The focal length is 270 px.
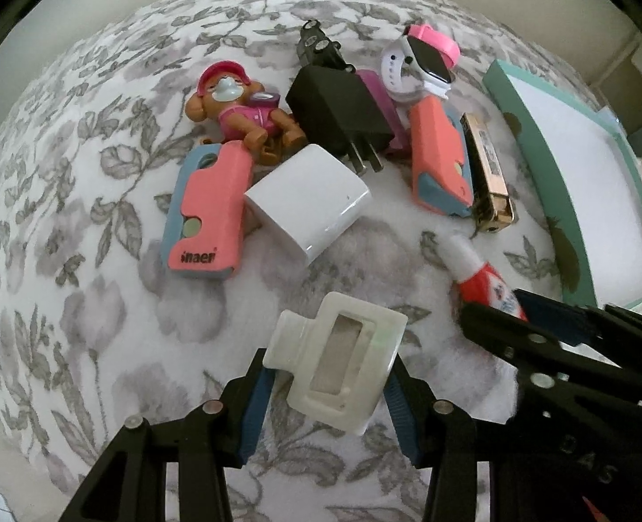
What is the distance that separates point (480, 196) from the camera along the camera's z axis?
0.455ft

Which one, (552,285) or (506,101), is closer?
(552,285)

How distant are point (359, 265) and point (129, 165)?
169mm

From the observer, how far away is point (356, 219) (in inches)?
5.54

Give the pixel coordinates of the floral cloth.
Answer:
(83, 293)

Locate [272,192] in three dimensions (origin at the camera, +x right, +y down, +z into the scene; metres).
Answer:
(-0.021, -0.030, 0.114)

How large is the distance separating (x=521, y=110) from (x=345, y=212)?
0.180 metres

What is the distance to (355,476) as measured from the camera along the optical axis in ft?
0.346

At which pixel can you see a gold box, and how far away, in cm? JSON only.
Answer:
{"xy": [490, 173], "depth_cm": 13.2}

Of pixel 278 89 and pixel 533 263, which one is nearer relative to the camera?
pixel 533 263

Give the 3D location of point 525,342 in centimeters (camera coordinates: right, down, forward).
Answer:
(7.0, 2.6, 7.1)

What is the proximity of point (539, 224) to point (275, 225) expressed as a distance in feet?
0.591

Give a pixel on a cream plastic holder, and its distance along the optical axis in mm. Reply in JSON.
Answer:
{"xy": [337, 366], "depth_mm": 101}

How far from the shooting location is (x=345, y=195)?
0.380ft

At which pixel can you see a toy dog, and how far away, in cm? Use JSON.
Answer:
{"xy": [242, 111], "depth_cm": 12.9}

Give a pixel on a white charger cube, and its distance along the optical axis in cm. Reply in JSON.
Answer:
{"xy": [308, 204], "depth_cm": 11.3}

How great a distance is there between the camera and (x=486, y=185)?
13.1cm

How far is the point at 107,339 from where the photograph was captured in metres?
0.117

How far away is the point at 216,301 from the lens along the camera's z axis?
127 mm

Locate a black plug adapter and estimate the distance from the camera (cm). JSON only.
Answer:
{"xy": [339, 109], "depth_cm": 11.9}

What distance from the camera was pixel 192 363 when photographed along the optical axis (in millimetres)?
118

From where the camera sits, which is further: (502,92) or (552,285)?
(502,92)

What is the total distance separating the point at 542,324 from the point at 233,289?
16.1 centimetres
